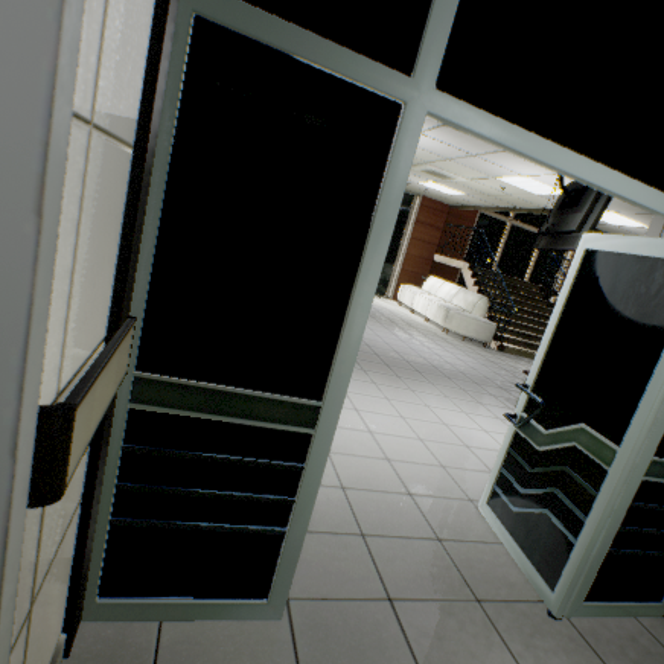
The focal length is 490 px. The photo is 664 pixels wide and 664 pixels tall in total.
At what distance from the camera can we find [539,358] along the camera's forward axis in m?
3.01

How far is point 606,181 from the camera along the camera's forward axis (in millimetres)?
1757

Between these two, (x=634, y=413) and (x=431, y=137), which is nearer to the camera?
(x=634, y=413)

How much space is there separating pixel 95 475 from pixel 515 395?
6684 millimetres

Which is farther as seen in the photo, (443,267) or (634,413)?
(443,267)

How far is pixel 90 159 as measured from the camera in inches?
36.8

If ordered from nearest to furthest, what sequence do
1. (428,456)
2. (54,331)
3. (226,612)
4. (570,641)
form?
(54,331) → (226,612) → (570,641) → (428,456)

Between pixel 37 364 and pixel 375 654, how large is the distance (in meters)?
1.81

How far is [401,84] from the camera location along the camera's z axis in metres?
1.54

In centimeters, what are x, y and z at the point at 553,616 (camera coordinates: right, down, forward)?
(116, 149, 231)

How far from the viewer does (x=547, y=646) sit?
2.10 m

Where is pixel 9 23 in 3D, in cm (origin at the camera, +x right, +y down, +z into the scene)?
(-34, -32, 60)

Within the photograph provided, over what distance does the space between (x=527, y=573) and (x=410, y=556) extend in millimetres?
708

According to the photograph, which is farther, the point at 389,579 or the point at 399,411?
the point at 399,411

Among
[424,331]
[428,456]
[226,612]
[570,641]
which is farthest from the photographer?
[424,331]

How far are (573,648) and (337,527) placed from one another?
134 centimetres

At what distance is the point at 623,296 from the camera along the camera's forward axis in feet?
8.06

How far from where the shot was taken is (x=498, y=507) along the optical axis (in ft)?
10.0

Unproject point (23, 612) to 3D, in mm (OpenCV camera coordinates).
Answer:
(-629, 585, 1029)

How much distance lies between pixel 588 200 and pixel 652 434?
3267 mm

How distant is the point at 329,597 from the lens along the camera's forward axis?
7.00ft

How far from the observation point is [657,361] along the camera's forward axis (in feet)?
6.99

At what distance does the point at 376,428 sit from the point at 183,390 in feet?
9.55
